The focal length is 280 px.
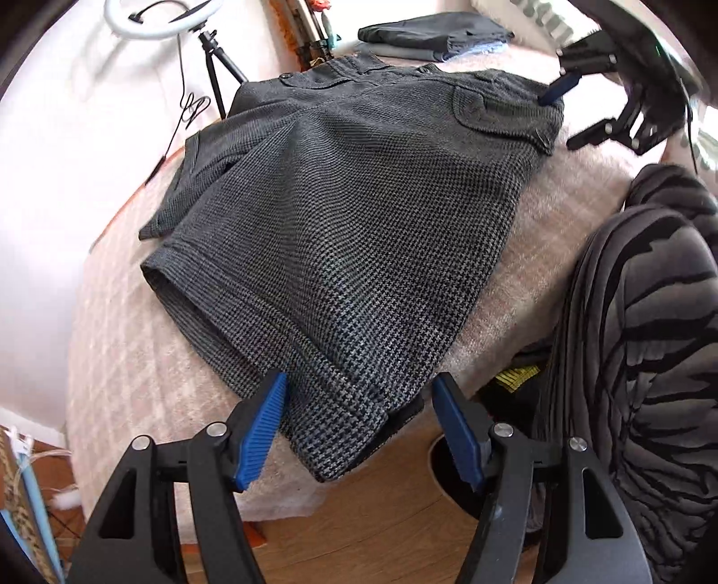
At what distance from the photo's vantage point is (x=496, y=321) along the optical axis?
112 mm

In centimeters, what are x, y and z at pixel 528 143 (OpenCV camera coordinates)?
(10.1, -9.1, 11.7)

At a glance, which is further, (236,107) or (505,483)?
(236,107)

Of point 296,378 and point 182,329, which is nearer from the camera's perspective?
point 296,378

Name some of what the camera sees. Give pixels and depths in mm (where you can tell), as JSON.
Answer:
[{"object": "ring light", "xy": [162, 17]}, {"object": "grey houndstooth pants", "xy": [359, 215], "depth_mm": 134}, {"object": "checked tablecloth", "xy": [134, 359], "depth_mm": 167}]

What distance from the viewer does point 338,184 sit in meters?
0.146

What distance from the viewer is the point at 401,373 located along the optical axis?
0.306 feet

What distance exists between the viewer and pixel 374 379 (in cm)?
8.9

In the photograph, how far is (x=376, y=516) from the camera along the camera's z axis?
1.168 feet

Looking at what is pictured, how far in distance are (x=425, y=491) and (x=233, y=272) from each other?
42.7 cm

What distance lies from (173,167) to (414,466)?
641mm

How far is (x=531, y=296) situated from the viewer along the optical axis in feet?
0.371

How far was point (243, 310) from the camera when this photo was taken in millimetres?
136

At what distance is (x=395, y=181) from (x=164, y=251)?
0.170m

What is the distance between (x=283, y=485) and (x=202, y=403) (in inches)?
2.55

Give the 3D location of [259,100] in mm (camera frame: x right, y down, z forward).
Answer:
(-111, -233, 244)

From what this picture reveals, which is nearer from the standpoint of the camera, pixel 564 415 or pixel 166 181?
pixel 564 415

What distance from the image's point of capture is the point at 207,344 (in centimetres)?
14.1
